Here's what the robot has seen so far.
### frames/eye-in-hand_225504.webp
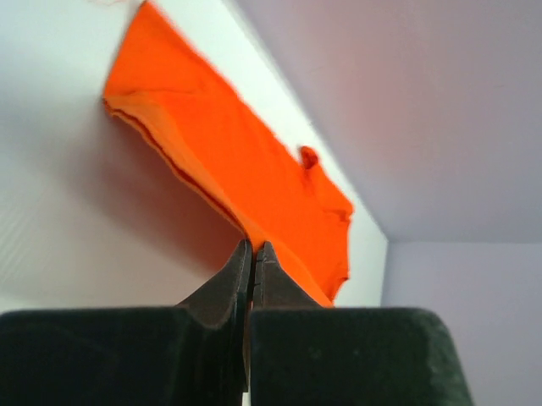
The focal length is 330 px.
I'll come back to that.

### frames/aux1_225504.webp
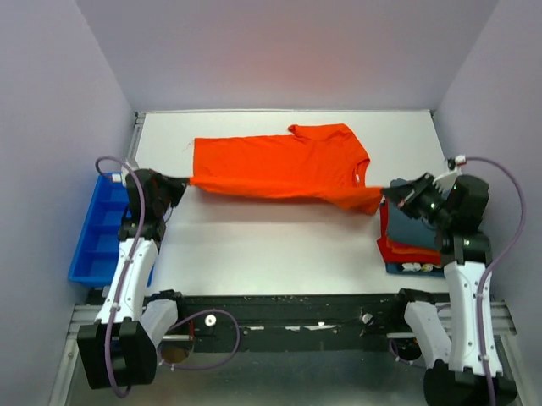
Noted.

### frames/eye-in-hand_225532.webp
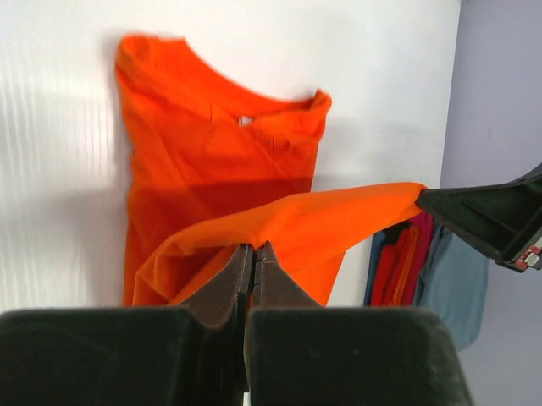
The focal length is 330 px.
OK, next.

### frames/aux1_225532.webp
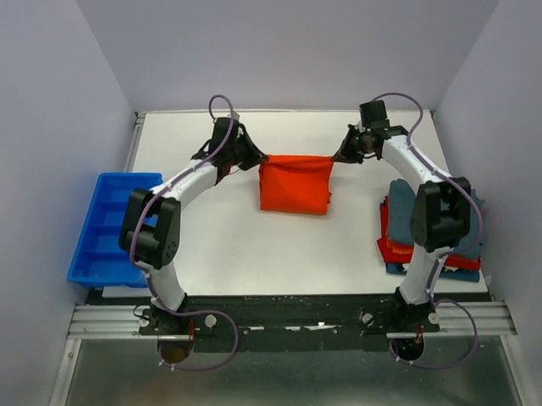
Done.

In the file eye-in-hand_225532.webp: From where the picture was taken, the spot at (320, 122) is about 36 cm away.
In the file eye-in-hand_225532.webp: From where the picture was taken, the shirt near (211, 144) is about 27 cm away.
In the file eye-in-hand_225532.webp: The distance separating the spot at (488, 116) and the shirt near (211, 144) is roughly 62 cm.
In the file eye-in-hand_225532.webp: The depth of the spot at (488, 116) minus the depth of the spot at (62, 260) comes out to 43 cm.
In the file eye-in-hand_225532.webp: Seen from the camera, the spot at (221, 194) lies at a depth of 29 cm.
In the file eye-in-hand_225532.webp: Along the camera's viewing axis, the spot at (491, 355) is 67 cm out.
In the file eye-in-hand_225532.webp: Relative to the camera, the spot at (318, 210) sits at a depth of 20 cm.
